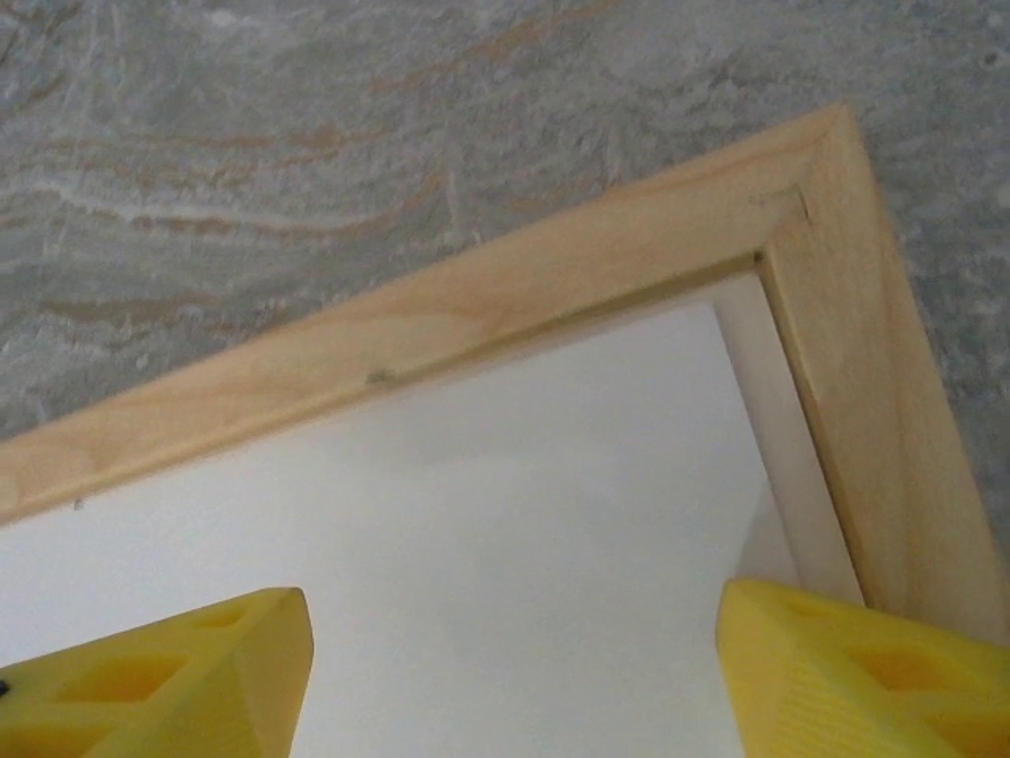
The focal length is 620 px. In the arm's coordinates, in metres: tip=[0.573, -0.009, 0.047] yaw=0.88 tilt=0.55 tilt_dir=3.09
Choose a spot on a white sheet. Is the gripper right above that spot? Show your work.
White sheet: at (521, 523)
Where the gripper would land: (555, 568)
Gap right in the image ~ -0.006 m
Gap up in the image ~ 0.009 m
Image right, in the arm's axes = (cos(yaw), sin(yaw)) = (cos(0.88), sin(0.88)) = (0.637, 0.771)
Image up, in the arm's axes = (-sin(yaw), cos(yaw)) = (-0.771, 0.637)
Move = gap right * image right + gap up * image up = -0.006 * (0.637, 0.771) + 0.009 * (-0.771, 0.637) = (-0.011, 0.001) m
New position = tip + move = (0.573, -0.009) + (-0.011, 0.001) = (0.562, -0.008) m
Distance to move = sqrt((-0.011)**2 + 0.001**2) = 0.011 m
Lined up (within 0.02 m)? 0.011 < 0.02, so yes
